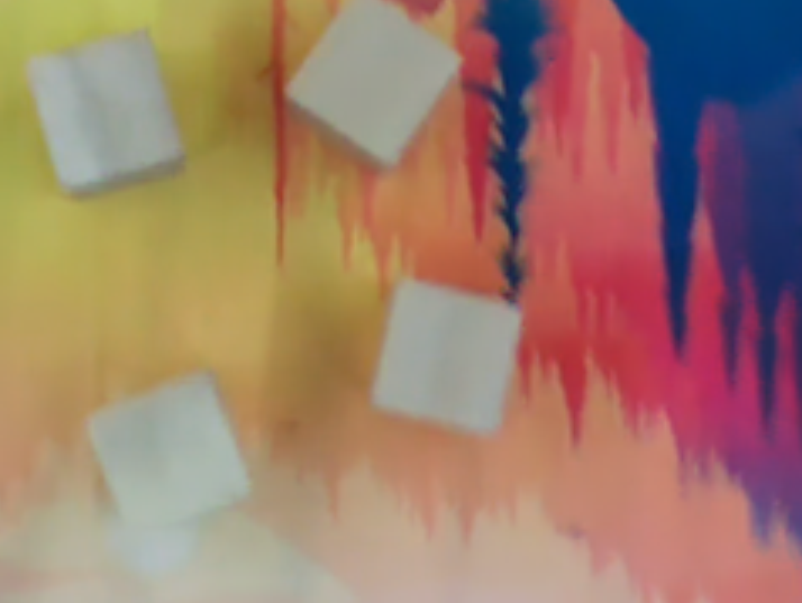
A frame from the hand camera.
the block at <449, 345> real width ... 3.1 cm
